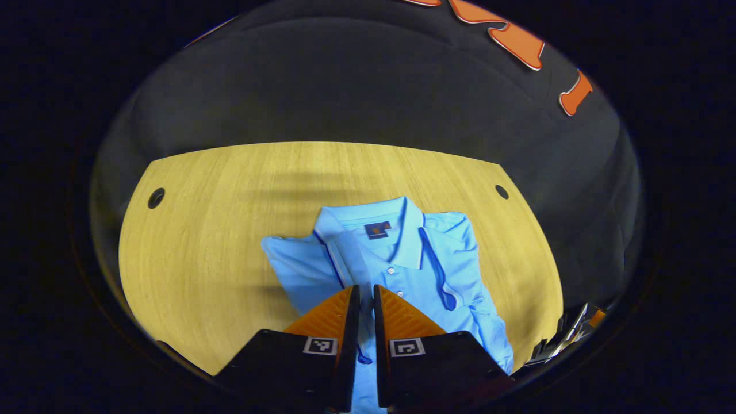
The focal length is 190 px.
Input: Camera-to-spot at (x=413, y=223) range in cm? Digits only.
Output: 27
Input: Could you estimate how far the spot at (x=227, y=140) is from the camera in cm? Digits only.
Output: 26
Input: What depth does the camera see the spot at (x=266, y=225) at in cm? Digits only.
Output: 23
Input: How far away does the spot at (x=412, y=255) sit from the point where this was shot in cm? Digits only.
Output: 25
Input: The spot at (x=413, y=223) to the spot at (x=324, y=150), how far in cm? Digits only.
Output: 23
